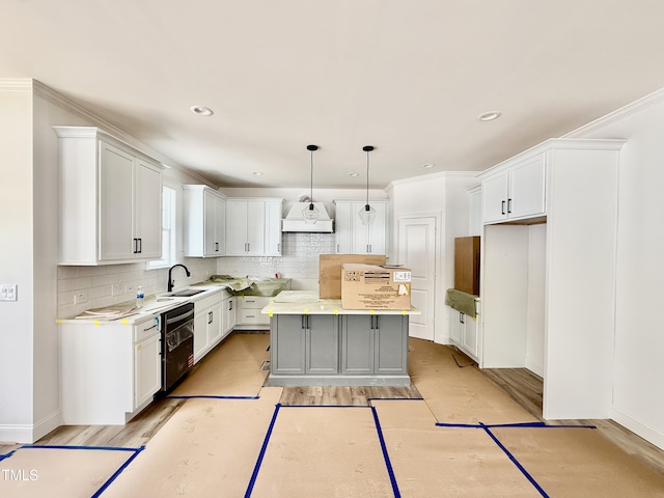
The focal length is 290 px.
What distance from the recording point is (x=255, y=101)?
7.57 ft

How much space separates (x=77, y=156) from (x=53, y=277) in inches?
38.7

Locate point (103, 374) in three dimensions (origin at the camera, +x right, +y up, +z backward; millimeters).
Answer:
(-1873, -1023, -2365)

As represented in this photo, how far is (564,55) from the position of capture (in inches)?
68.0

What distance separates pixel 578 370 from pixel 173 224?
4923 mm

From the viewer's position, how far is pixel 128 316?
97.3 inches

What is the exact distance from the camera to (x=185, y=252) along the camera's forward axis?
4422mm

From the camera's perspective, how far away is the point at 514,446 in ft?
7.18

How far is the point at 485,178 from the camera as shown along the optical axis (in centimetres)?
341

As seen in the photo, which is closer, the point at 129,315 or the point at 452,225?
the point at 129,315

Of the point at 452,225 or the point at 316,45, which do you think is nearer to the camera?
the point at 316,45

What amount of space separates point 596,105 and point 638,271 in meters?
1.38

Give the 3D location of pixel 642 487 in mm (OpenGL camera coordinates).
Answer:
(1958, -1500, -1820)

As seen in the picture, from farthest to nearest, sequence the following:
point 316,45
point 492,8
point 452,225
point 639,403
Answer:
point 452,225, point 639,403, point 316,45, point 492,8

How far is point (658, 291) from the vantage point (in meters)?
2.20

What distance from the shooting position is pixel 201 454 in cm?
207

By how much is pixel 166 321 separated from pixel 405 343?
2.47 meters

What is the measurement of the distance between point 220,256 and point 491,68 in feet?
15.9

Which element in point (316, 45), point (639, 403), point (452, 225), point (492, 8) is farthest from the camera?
point (452, 225)

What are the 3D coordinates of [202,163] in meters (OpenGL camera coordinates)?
(-1.83, 1.21, -4.09)

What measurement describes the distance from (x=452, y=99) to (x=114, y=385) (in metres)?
3.57

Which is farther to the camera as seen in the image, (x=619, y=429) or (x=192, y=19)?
(x=619, y=429)

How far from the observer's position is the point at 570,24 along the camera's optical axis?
4.90ft
